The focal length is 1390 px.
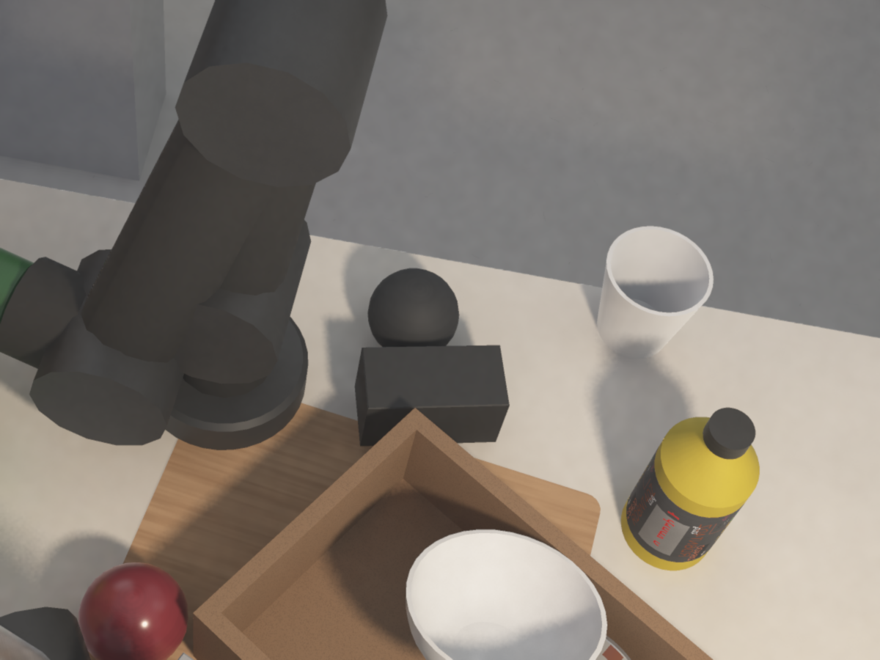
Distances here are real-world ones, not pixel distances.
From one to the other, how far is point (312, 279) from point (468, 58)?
5.046ft

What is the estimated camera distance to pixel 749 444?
33.88 inches

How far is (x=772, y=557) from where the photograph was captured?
986mm

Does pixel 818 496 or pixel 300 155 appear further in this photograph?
pixel 818 496

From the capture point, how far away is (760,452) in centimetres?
103.2

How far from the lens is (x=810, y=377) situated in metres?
1.08

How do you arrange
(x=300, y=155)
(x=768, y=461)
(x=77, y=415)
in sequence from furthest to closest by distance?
(x=768, y=461) → (x=77, y=415) → (x=300, y=155)

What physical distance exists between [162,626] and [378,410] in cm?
20.6

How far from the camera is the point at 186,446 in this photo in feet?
3.17

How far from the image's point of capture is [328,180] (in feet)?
7.61

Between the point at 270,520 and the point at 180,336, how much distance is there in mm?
158

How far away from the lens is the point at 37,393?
88.1 cm

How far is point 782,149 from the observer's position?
251.1 centimetres

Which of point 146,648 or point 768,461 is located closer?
point 146,648

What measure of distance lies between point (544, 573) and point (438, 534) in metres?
0.10

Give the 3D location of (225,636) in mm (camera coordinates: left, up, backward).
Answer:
(127, -181, -820)

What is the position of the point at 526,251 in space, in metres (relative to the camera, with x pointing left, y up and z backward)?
(-0.143, 0.131, -2.301)

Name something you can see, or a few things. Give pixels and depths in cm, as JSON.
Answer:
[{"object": "cup", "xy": [653, 284], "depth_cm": 107.1}]
